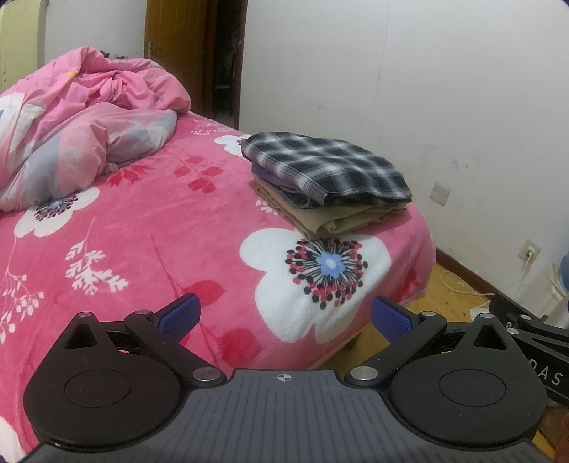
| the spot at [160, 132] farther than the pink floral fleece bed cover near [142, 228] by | 28.0 cm |
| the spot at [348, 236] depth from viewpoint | 43.7 cm |
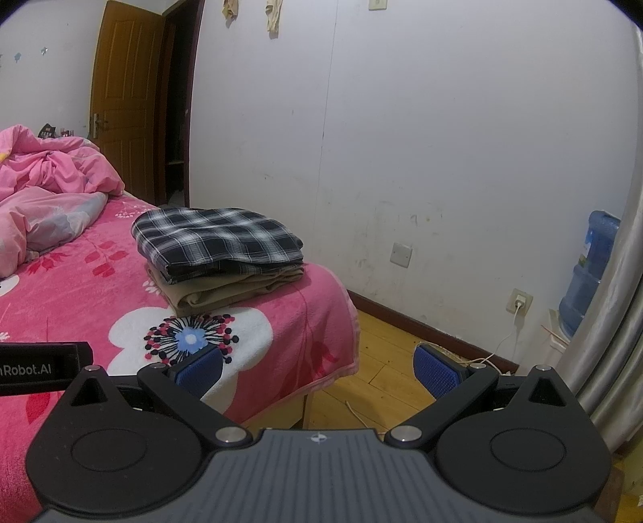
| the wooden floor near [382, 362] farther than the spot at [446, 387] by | 99.6 cm |
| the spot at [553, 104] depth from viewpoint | 64.0 cm |
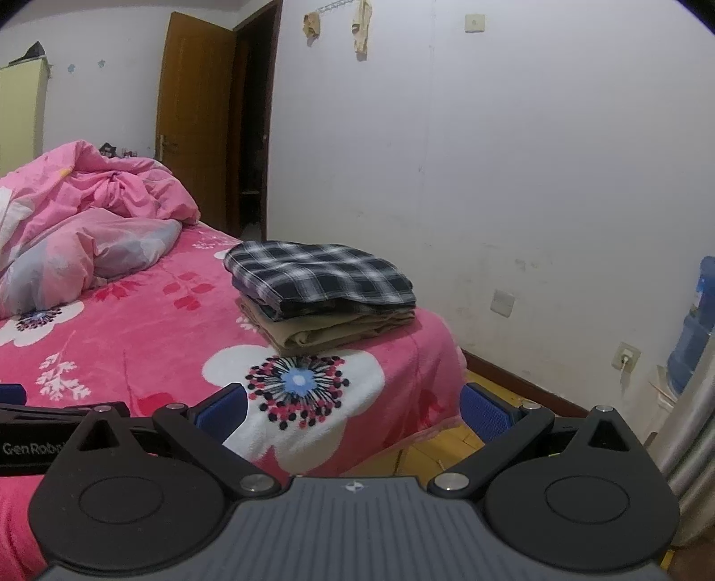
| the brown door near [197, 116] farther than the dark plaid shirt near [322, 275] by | 137.1 cm |
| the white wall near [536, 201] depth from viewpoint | 96.0 cm |
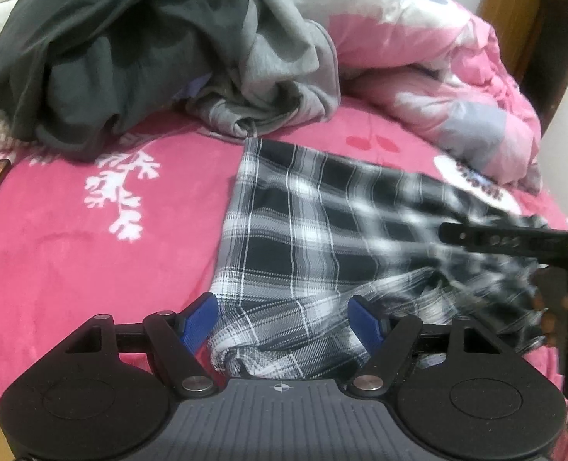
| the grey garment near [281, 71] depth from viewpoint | 28.3 cm |
